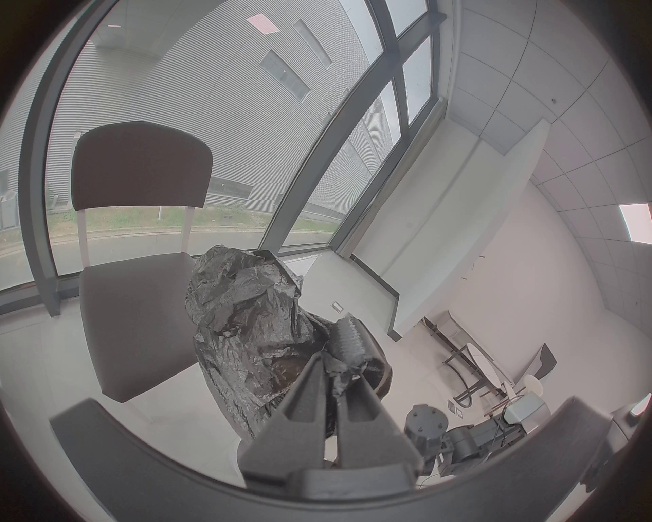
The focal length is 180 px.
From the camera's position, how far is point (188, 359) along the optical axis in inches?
11.43

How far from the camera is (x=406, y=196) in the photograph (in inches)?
97.88

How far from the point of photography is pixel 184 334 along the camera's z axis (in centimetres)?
31.8

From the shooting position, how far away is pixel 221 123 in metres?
0.604

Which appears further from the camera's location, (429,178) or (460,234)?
(429,178)

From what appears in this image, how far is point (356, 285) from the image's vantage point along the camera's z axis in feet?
7.520

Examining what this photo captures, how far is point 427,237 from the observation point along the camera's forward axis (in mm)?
2468

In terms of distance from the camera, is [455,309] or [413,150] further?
[455,309]

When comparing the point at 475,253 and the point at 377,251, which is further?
the point at 377,251

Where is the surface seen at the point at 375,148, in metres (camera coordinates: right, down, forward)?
(0.587, -1.326, 1.794)

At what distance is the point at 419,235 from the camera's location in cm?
250.8

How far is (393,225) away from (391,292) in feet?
3.635

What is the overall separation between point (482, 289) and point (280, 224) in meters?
2.953

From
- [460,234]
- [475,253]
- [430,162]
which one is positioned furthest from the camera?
[430,162]

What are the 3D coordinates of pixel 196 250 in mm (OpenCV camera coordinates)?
(-842, -71, 994)

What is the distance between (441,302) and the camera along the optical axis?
2427 mm

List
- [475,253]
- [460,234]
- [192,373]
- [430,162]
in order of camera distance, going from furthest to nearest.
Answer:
[430,162] > [460,234] > [475,253] > [192,373]

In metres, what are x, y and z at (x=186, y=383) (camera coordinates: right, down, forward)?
(-0.566, 0.498, 0.506)

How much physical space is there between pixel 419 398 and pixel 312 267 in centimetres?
166.4

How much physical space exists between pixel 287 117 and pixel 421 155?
2.375 meters

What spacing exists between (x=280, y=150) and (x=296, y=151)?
5.63 inches

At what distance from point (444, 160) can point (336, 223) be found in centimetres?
198.0

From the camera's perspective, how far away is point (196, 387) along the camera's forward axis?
0.519 metres
